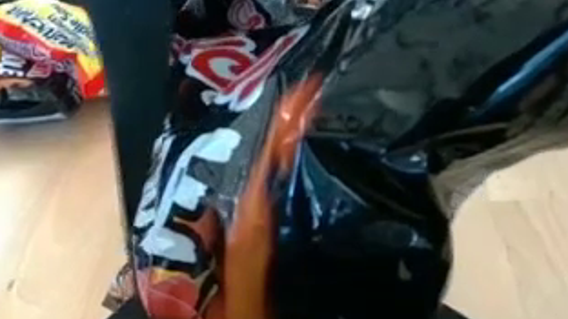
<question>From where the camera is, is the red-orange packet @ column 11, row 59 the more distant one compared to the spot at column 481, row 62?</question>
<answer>Yes</answer>
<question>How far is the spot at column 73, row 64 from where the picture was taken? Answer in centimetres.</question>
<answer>37.5 centimeters</answer>
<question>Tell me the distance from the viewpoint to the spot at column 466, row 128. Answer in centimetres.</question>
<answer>7.1 centimeters</answer>
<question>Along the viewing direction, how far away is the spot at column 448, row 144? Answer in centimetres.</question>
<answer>7.2 centimeters</answer>
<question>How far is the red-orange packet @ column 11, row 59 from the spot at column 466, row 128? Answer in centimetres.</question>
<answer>39.3 centimeters</answer>
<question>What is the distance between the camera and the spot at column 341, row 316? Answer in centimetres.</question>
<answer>7.2 centimeters</answer>
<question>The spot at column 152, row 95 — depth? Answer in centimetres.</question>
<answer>10.2 centimeters</answer>
